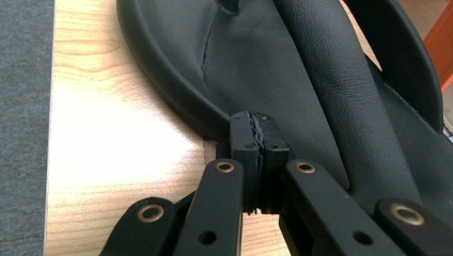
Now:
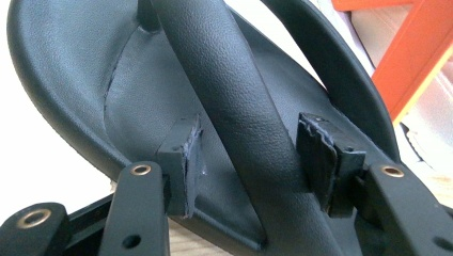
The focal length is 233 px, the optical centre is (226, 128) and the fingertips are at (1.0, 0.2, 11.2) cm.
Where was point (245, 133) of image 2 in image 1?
[347, 94]
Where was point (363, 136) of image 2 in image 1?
[410, 109]
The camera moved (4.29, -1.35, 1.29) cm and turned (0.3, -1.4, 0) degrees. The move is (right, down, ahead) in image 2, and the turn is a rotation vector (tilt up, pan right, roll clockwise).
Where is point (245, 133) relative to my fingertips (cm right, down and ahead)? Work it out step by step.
Match in image 1: (347, 94)
Lens distortion: small
Without the rotation = (347, 94) rotated by (-0.3, 1.4, 0) degrees = (354, 95)
Disparity in x = 354 - 245 = 109 px
Pixels from centre = 354 - 226 = 128 px
Depth = (focal length * move right - pixels from centre * move ahead) / disparity = (233 * 4.29 - 128 * 1.29) / 109 = (999.57 - 165.12) / 109 = 834.45 / 109 = 7.7 cm
Right of the camera = (x - centre x) * depth / focal length = (245 - 226) * 7.7 / 233 = 0.6 cm
Down from the camera = (y - centre y) * depth / focal length = (133 - 128) * 7.7 / 233 = 0.2 cm
Offset = (right, down, depth) - fingertips = (0.6, 0.2, 7.7) - (1.0, 0.2, 11.2) = (-0.4, 0.0, -3.5) cm
Between the fingers? maybe
